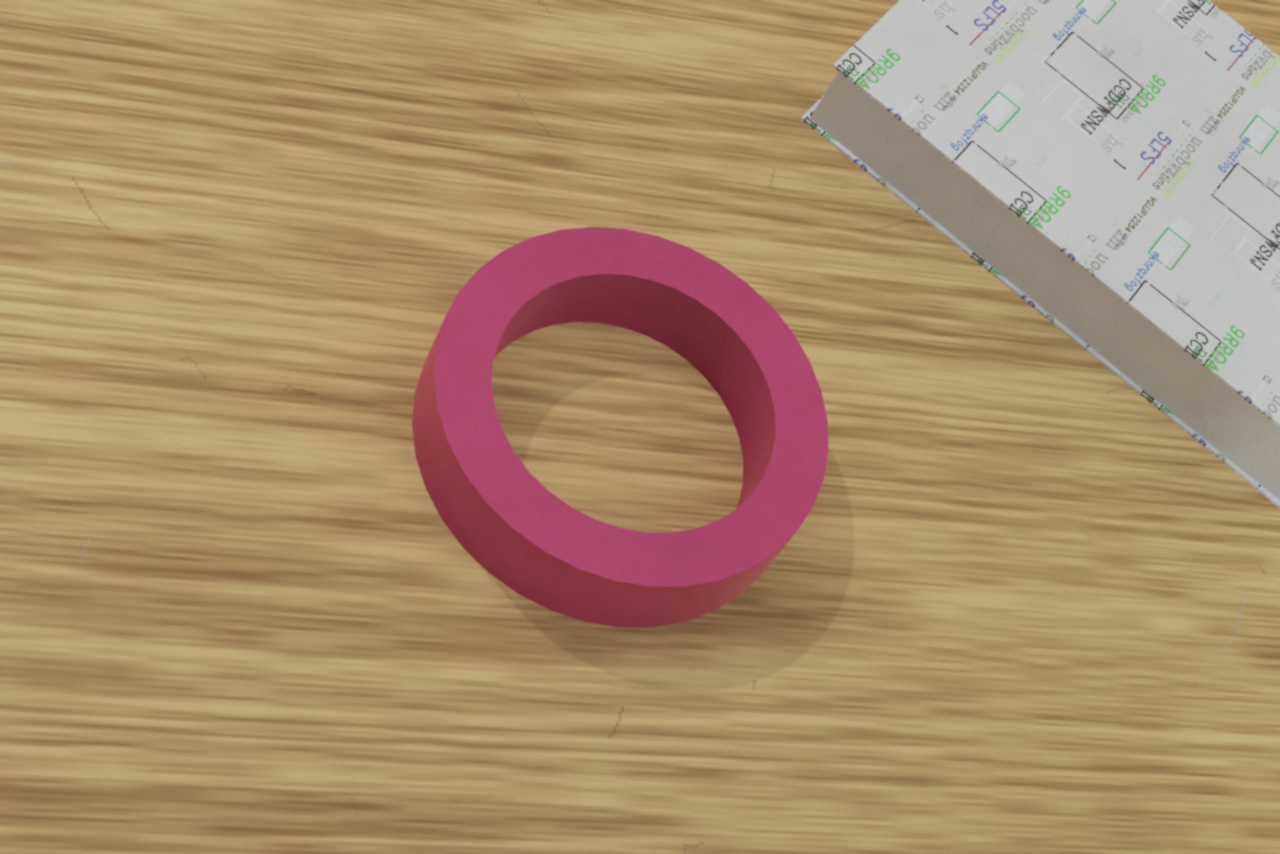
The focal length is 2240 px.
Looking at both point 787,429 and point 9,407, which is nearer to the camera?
point 9,407

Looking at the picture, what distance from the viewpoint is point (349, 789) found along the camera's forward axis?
52.0 centimetres

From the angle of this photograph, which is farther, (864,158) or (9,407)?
(864,158)

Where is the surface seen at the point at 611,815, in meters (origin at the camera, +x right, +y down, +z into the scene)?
(-0.007, 0.093, 0.538)

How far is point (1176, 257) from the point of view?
2.142ft

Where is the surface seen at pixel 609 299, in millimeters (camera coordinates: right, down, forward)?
(-8, -34, 599)

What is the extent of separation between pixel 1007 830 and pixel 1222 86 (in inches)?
10.18

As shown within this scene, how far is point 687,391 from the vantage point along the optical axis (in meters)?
0.61

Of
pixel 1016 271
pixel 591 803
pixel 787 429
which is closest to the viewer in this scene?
pixel 591 803

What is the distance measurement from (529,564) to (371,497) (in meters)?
0.04

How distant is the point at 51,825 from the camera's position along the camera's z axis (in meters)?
0.49

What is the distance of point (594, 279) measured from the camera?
588mm

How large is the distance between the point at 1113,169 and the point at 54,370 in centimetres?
31.2

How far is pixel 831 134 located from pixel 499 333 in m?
0.15

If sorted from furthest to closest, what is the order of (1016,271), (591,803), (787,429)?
(1016,271), (787,429), (591,803)

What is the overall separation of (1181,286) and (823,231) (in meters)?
0.10

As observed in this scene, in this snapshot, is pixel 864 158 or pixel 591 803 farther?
pixel 864 158

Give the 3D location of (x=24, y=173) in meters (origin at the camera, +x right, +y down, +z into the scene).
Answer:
(-0.158, -0.065, 0.575)

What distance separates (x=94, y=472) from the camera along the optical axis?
1.770ft

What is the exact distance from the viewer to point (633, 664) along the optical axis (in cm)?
56.0

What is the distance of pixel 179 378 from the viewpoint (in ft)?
1.84

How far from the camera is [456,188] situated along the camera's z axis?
616mm

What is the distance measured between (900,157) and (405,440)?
0.594 ft
